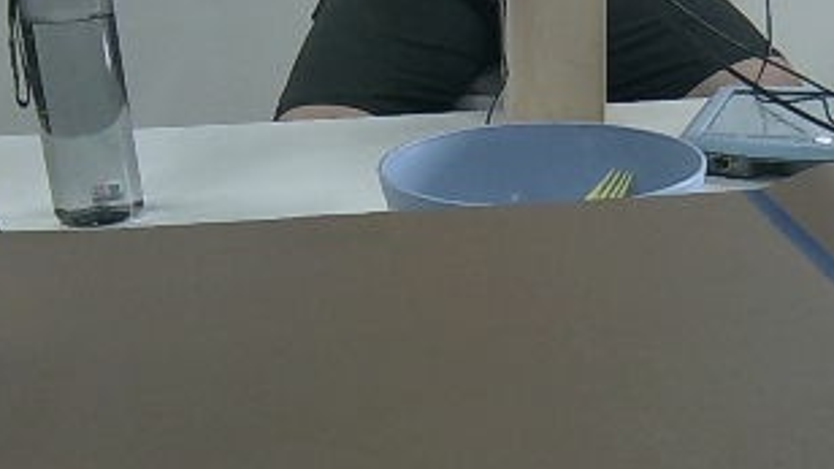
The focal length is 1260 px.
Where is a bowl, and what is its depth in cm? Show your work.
Position in the image: (505, 161)
Edges: (379, 171), (701, 153)
Size in pixels = sqrt((701 - 379)^2 + (171 - 153)^2) = 323 px
True size: about 19.7 cm
Depth = focal length * true size / size in pixels = 1260 * 19.7 / 323 = 76.8 cm
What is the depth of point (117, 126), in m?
0.964
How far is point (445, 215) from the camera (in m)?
0.641
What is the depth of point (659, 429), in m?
0.422
